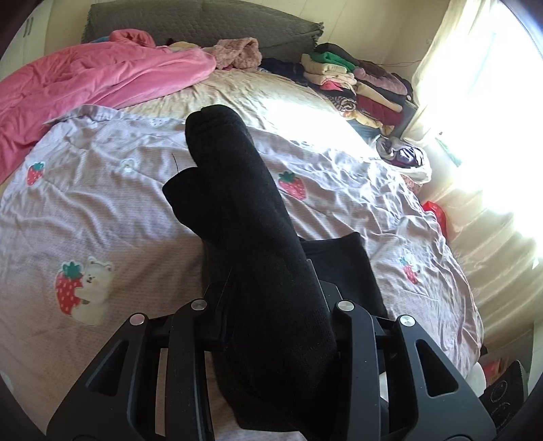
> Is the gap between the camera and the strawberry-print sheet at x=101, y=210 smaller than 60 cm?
Yes.
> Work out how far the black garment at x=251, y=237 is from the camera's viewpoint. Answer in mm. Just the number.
92
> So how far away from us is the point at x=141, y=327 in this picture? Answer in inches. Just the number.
2.3
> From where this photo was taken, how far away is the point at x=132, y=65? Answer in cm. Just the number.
46.2
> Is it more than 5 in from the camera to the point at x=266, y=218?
No.
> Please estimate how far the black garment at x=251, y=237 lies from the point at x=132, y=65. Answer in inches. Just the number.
31.7
